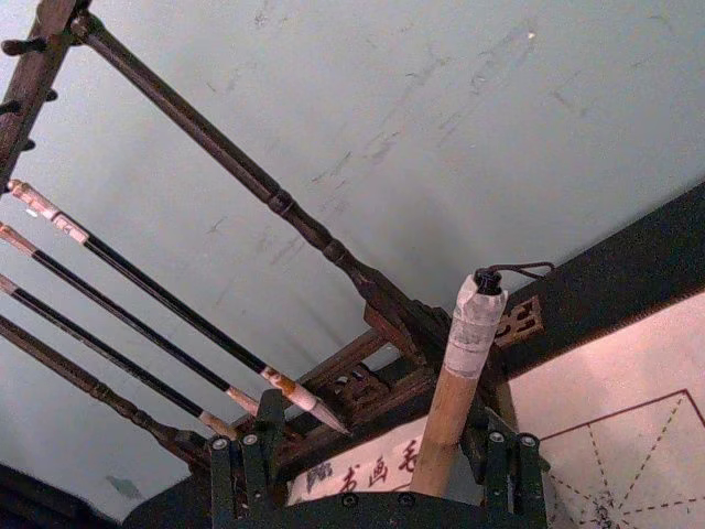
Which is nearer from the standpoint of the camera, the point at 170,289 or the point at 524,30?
the point at 524,30

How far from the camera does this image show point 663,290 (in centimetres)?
26.2

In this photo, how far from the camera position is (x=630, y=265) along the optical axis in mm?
295

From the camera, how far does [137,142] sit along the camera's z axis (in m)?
0.360

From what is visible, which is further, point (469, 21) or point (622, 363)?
point (469, 21)

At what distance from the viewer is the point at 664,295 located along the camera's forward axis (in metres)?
0.259

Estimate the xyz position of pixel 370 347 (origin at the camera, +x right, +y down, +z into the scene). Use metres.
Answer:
(0.013, 0.053, 0.279)

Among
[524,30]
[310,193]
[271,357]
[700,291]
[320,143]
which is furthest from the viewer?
[271,357]

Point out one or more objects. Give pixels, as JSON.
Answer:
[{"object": "handle", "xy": [452, 402]}]

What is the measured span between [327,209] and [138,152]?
0.168 m

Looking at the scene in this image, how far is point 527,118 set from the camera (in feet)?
0.973

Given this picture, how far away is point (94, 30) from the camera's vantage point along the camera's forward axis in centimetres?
20.1

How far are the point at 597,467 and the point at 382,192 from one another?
0.754ft

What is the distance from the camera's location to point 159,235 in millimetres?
414

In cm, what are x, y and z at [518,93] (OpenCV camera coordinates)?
(11.3, -11.5, 28.8)

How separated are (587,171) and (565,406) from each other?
0.546 feet

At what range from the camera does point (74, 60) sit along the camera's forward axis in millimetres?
327

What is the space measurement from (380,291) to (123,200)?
0.278 meters
